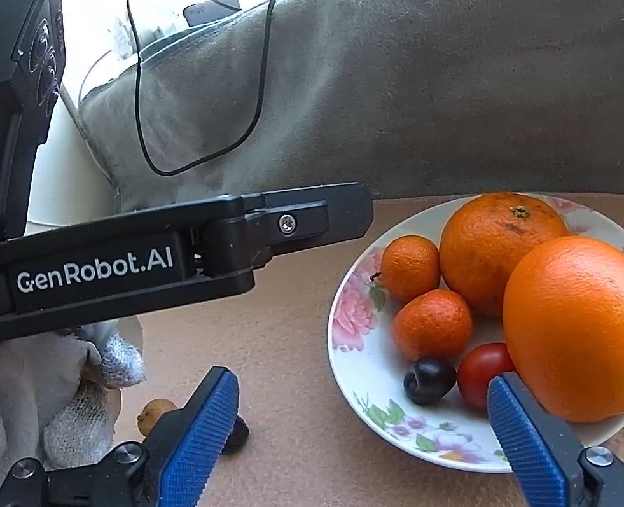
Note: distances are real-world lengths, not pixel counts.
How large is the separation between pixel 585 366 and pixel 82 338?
0.540 ft

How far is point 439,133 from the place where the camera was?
24.1 centimetres

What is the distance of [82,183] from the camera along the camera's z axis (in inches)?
18.79

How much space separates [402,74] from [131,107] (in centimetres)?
30.3

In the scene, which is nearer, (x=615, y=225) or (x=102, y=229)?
(x=102, y=229)

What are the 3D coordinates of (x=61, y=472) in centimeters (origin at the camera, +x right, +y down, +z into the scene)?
(-6.0, 4.9, 6.7)

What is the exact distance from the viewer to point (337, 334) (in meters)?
0.202

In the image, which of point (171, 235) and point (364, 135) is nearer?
point (171, 235)

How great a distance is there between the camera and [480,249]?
0.570 ft

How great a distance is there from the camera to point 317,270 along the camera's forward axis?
29.6cm

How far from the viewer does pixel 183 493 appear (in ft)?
0.232

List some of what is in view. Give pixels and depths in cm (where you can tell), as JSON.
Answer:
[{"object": "dark fruit", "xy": [237, 440]}, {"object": "cherry tomato", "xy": [485, 367], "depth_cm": 15.3}, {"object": "small yellow-brown fruit", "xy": [154, 415]}, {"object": "dark plum", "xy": [428, 380], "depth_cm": 16.0}, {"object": "floral white plate", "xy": [352, 341], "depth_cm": 20.0}]

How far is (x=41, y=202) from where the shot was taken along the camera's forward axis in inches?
16.81

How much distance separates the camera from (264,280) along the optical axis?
312 mm

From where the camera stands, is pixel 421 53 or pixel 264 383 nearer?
pixel 421 53

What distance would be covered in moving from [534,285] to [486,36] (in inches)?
5.97

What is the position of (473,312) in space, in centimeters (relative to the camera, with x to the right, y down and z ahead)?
(8.5, 3.1, 19.4)
